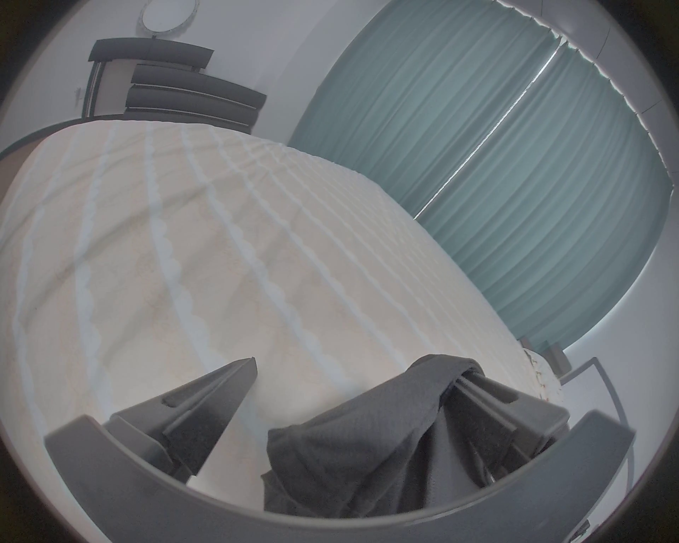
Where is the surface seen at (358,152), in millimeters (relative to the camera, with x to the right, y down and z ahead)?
(171, -1067, 1470)

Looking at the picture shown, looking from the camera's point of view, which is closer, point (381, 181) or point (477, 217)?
point (477, 217)

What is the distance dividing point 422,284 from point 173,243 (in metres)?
0.43

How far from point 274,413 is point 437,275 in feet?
1.80

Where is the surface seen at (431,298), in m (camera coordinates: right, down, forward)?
(0.203, 0.059, 0.373)

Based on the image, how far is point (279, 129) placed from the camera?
163.9 cm

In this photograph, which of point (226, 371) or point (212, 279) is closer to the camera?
point (226, 371)

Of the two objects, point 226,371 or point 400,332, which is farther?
point 400,332

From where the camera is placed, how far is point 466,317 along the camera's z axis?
443mm

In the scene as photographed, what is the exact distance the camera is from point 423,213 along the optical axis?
4.304 ft

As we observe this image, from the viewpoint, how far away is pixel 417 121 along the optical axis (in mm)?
1117

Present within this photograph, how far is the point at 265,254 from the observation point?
189mm

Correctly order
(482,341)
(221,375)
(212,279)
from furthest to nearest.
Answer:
(482,341) > (212,279) > (221,375)

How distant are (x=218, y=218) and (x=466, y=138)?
1.59 m

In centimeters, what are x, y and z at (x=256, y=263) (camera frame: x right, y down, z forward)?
(-8.3, -0.8, 17.5)

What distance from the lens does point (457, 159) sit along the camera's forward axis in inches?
41.56

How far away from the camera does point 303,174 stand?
44.4cm

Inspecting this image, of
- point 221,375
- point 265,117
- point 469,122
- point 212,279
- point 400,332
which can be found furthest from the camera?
point 265,117

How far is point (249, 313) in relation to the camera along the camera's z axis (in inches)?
5.45

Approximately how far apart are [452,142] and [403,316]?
4.814 feet

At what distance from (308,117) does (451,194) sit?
165.9cm

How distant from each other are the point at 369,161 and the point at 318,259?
1554mm

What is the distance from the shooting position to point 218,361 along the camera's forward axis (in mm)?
102
